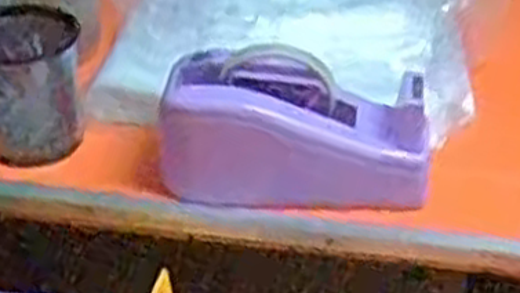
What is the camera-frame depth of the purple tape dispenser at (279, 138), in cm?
78.1
